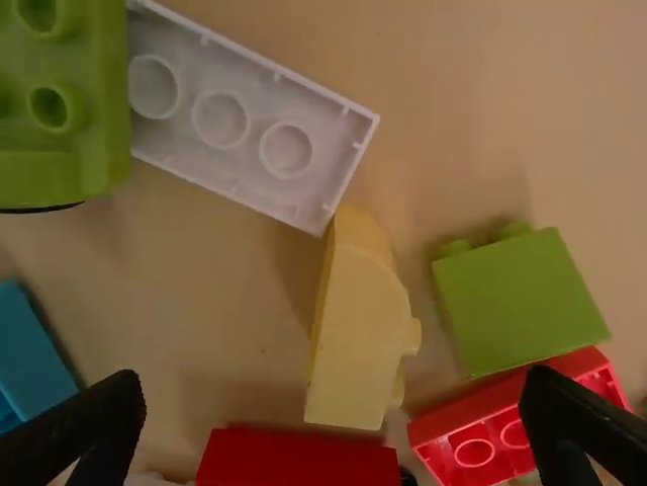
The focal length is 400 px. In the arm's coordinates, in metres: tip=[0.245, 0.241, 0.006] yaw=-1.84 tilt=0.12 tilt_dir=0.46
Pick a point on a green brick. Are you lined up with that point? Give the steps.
Green brick: pixel (519, 298)
Where the gripper would land: (334, 390)
Error right in the image ≈ 0.044 m
Error up in the image ≈ 0.020 m
Image right, in the arm's axes = (cos(yaw), sin(yaw)) = (cos(-1.84), sin(-1.84)) = (-0.266, -0.964)
Image up, in the arm's axes = (-sin(yaw), cos(yaw)) = (0.964, -0.266)
Move = error right * image right + error up * image up = 0.044 * (-0.266, -0.964) + 0.020 * (0.964, -0.266) = (0.008, -0.048) m
New position = tip + move = (0.245, 0.241) + (0.008, -0.048) = (0.253, 0.193) m
Length of the move = sqrt(0.008^2 + (-0.048)^2) = 0.049 m
Lined up (within 0.02 m)? 0.049 >= 0.02, so no
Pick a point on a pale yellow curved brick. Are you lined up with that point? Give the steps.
Pale yellow curved brick: pixel (355, 329)
Where the gripper would land: (334, 390)
Error right in the image ≈ 0.005 m
Error up in the image ≈ 0.018 m
Image right, in the arm's axes = (cos(yaw), sin(yaw)) = (cos(-1.84), sin(-1.84)) = (-0.266, -0.964)
Image up, in the arm's axes = (-sin(yaw), cos(yaw)) = (0.964, -0.266)
Move = error right * image right + error up * image up = 0.005 * (-0.266, -0.964) + 0.018 * (0.964, -0.266) = (0.016, -0.010) m
New position = tip + move = (0.245, 0.241) + (0.016, -0.010) = (0.261, 0.231) m
Length of the move = sqrt(0.016^2 + (-0.010)^2) = 0.019 m
Lined up (within 0.02 m)? 0.019 < 0.02, so yes
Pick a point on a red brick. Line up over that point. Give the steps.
Red brick: pixel (297, 458)
Where the gripper would land: (334, 390)
Error right in the image ≈ -0.014 m
Error up in the image ≈ -0.047 m
Image right, in the arm's axes = (cos(yaw), sin(yaw)) = (cos(-1.84), sin(-1.84)) = (-0.266, -0.964)
Image up, in the arm's axes = (-sin(yaw), cos(yaw)) = (0.964, -0.266)
Move = error right * image right + error up * image up = -0.014 * (-0.266, -0.964) + (-0.047) * (0.964, -0.266) = (-0.042, 0.026) m
New position = tip + move = (0.245, 0.241) + (-0.042, 0.026) = (0.203, 0.267) m
Length of the move = sqrt((-0.042)^2 + 0.026^2) = 0.049 m
Lined up before moving (within 0.02 m)? 0.049 >= 0.02, so no
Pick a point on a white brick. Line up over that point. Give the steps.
White brick: pixel (238, 117)
Where the gripper would land: (334, 390)
Error right in the image ≈ -0.022 m
Error up in the image ≈ 0.062 m
Image right, in the arm's axes = (cos(yaw), sin(yaw)) = (cos(-1.84), sin(-1.84)) = (-0.266, -0.964)
Image up, in the arm's axes = (-sin(yaw), cos(yaw)) = (0.964, -0.266)
Move = error right * image right + error up * image up = -0.022 * (-0.266, -0.964) + 0.062 * (0.964, -0.266) = (0.066, 0.005) m
New position = tip + move = (0.245, 0.241) + (0.066, 0.005) = (0.311, 0.246) m
Length of the move = sqrt(0.066^2 + 0.005^2) = 0.066 m
Lined up before moving (within 0.02 m)? 0.066 >= 0.02, so no
